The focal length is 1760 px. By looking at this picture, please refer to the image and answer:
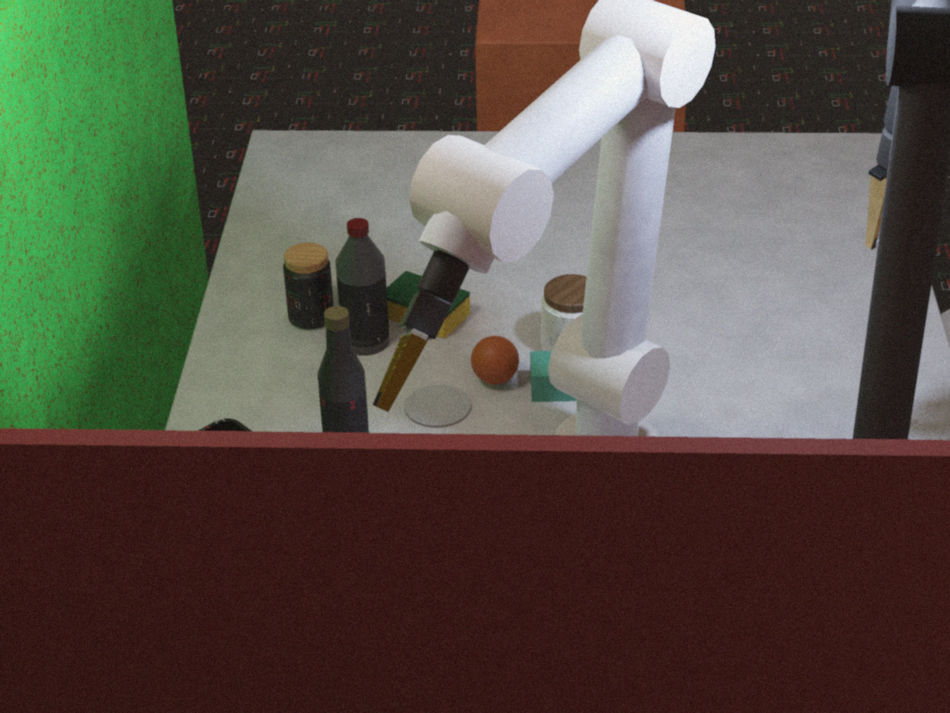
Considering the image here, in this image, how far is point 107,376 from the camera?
8.167ft

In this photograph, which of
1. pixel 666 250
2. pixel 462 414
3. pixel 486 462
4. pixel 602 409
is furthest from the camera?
pixel 666 250

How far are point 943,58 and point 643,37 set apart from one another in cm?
38.1

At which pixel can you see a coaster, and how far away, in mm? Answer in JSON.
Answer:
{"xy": [437, 406], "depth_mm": 2378}

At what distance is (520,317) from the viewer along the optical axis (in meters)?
2.548

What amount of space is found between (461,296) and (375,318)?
14.4cm

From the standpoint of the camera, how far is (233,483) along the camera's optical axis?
4.690ft

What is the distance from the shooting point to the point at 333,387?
7.202ft

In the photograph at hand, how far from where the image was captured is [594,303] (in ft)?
6.962

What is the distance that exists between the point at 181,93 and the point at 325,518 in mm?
1663

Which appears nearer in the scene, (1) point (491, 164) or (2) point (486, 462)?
(2) point (486, 462)

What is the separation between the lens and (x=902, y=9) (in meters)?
1.670

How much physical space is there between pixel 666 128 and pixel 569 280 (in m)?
0.473

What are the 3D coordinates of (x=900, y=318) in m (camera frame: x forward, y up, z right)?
(1.818, 0.040, 0.440)

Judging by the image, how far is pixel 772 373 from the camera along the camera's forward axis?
2429 mm

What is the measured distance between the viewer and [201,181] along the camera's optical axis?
4717 millimetres

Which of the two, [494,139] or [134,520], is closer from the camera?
[134,520]

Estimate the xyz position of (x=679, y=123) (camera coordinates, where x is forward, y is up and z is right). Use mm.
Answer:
(3352, 444, 390)
